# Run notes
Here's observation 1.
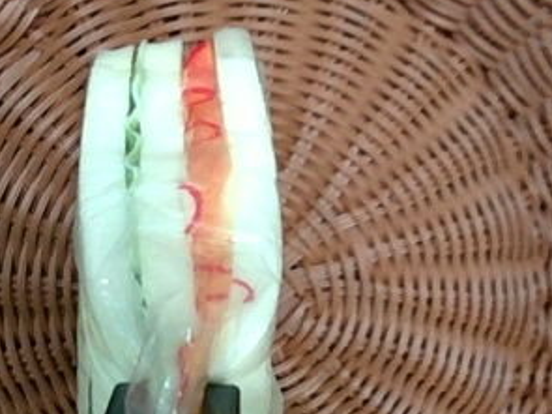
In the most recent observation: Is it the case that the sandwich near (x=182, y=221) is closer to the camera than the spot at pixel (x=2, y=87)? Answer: yes
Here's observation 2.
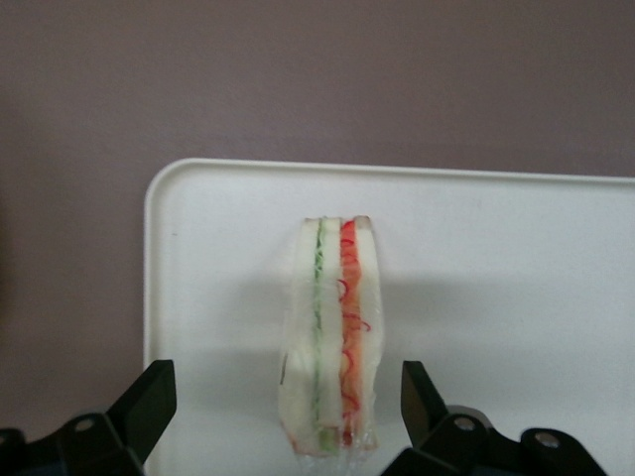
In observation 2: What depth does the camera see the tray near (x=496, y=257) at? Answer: 276 mm
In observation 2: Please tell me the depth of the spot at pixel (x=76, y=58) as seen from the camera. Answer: 262 mm
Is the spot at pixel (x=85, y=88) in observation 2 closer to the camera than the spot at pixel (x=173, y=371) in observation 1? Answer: no
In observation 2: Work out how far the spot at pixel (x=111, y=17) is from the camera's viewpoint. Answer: 261 mm
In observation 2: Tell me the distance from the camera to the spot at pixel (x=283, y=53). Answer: 265 mm
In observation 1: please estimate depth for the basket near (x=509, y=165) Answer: 256 mm
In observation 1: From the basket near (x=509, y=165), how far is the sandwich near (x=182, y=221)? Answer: 140 mm
